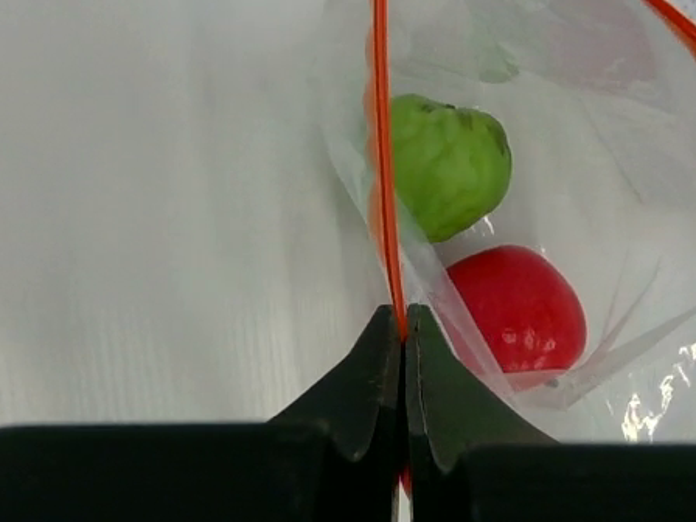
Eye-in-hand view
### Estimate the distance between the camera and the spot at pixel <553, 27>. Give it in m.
0.396

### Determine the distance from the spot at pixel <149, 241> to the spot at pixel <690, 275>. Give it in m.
0.382

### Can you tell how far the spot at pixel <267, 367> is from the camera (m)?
0.296

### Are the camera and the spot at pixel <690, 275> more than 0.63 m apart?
no

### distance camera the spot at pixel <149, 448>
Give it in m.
0.035

